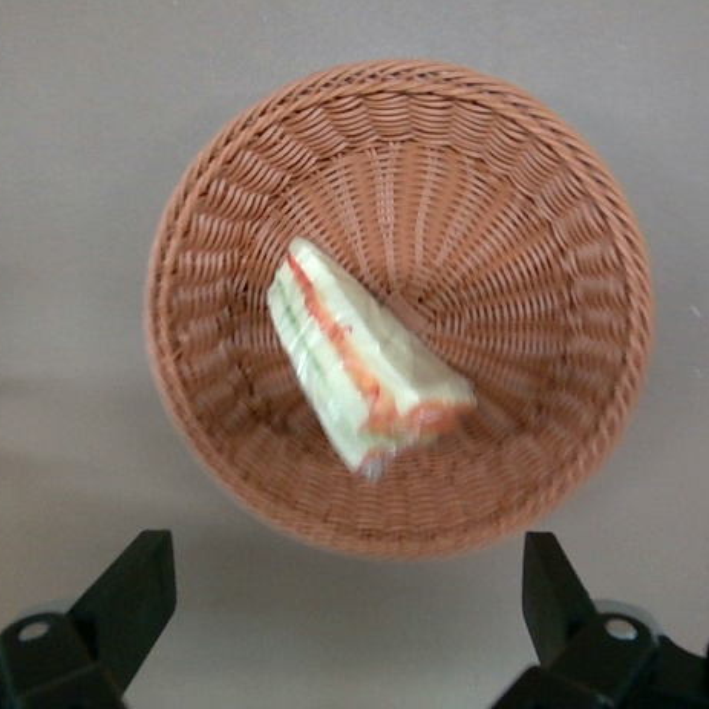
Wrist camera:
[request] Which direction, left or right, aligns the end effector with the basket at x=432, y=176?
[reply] Right.
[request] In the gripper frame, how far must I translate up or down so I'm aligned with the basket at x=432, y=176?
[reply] Move 12.3cm up.
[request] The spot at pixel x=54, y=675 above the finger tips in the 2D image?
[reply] No.
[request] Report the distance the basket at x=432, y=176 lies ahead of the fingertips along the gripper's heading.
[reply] Around 22.1cm forward.
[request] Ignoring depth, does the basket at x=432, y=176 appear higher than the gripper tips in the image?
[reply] Yes.
